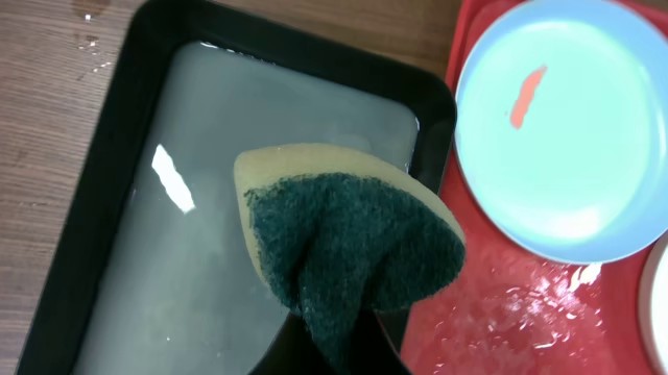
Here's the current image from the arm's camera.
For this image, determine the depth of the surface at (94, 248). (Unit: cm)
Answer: 19
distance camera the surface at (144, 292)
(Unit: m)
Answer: 0.21
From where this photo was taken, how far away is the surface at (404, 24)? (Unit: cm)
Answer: 24
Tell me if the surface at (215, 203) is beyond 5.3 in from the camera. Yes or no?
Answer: Yes
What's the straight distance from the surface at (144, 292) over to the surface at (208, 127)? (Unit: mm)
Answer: 110
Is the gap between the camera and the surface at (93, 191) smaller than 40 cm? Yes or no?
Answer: Yes
